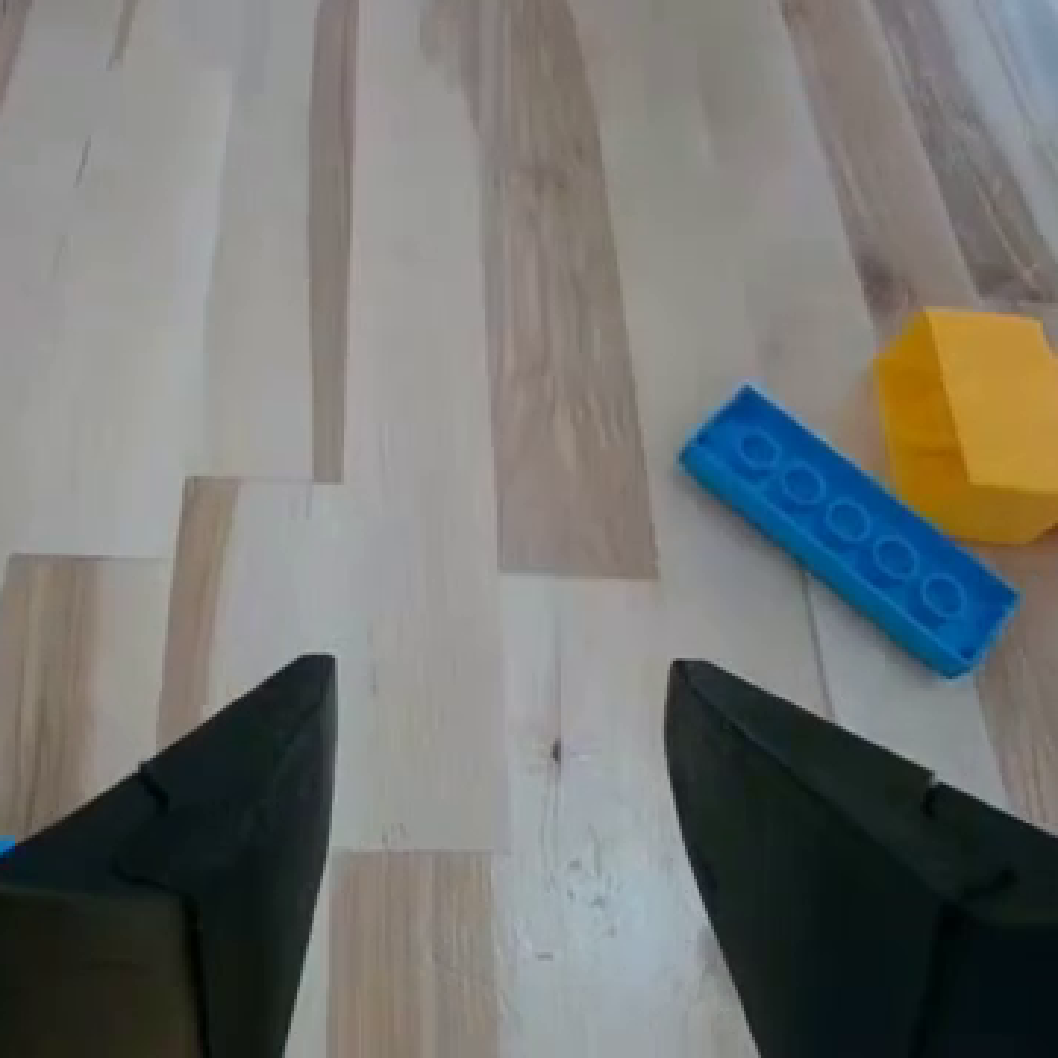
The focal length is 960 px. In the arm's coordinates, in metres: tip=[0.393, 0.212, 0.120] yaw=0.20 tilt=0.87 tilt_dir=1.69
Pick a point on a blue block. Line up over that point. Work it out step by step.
Blue block: at (915, 583)
Spot straight below the gripper: (408, 881)
Error right in the picture ≈ 0.141 m
Error up in the picture ≈ 0.080 m
Picture right, in the arm's axes = (cos(yaw), sin(yaw)) = (cos(0.20), sin(0.20)) = (0.980, 0.199)
Picture up, in the arm's axes = (-sin(yaw), cos(yaw)) = (-0.199, 0.980)
Move = error right × picture right + error up × picture up = 0.141 × (0.980, 0.199) + 0.080 × (-0.199, 0.980) = (0.122, 0.106) m
Target = tip + move = (0.393, 0.212) + (0.122, 0.106) = (0.515, 0.318) m
Length of the move = √(0.122² + 0.106²) = 0.162 m
Lined up before the move (within 0.02 m)? 0.162 ≥ 0.02, so no
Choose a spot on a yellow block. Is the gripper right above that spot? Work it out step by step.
Yellow block: at (985, 398)
Spot straight below the gripper: (408, 881)
Error right in the picture ≈ 0.164 m
Error up in the picture ≈ 0.130 m
Picture right, in the arm's axes = (cos(yaw), sin(yaw)) = (cos(0.20), sin(0.20)) = (0.980, 0.199)
Picture up, in the arm's axes = (-sin(yaw), cos(yaw)) = (-0.199, 0.980)
Move = error right × picture right + error up × picture up = 0.164 × (0.980, 0.199) + 0.130 × (-0.199, 0.980) = (0.135, 0.160) m
Target = tip + move = (0.393, 0.212) + (0.135, 0.160) = (0.528, 0.372) m
Length of the move = √(0.135² + 0.160²) = 0.209 m
Lined up (within 0.02 m)? 0.209 ≥ 0.02, so no
